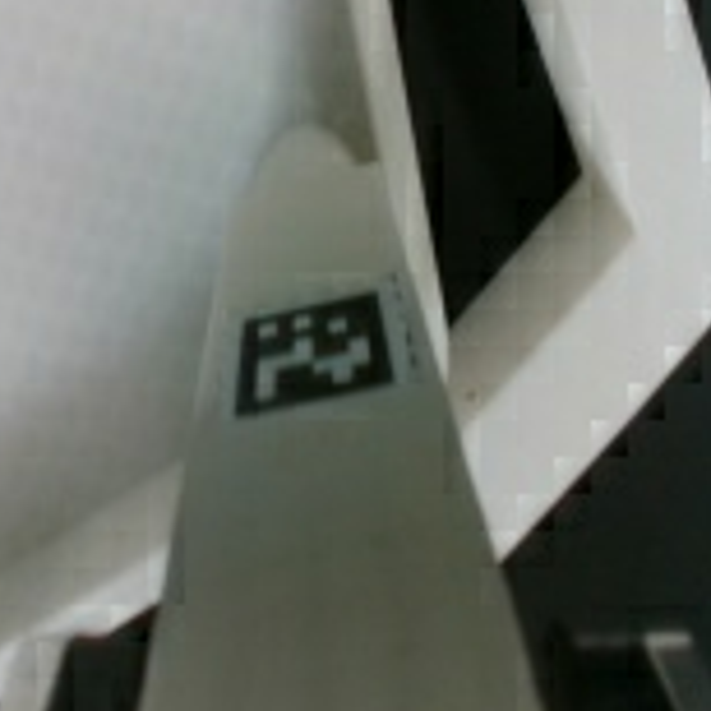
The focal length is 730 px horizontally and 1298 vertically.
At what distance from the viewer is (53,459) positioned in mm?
180

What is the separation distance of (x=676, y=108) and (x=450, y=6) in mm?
49

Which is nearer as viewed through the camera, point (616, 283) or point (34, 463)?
point (616, 283)

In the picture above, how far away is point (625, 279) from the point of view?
6.31 inches

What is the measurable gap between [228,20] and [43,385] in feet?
0.23

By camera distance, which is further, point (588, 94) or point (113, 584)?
point (113, 584)

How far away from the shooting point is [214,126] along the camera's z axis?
0.17m

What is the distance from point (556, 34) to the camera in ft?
0.52

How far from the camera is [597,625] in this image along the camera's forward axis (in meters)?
0.21

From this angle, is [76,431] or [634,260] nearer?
[634,260]

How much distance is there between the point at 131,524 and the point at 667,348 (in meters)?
0.13

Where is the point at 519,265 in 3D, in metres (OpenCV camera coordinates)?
(0.039, -0.012, 0.178)

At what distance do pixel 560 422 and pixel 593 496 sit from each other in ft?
0.13

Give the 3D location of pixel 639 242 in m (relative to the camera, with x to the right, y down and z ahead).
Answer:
(0.060, -0.014, 0.159)

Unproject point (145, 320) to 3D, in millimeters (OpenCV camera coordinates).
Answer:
(-51, -5, 176)

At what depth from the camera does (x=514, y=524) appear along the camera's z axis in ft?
0.55

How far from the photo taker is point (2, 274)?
17.0 centimetres

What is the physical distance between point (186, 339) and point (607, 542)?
115 millimetres

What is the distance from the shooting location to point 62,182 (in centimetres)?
16.7

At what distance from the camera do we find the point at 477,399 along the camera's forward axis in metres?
0.17

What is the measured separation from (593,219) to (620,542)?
2.32 inches
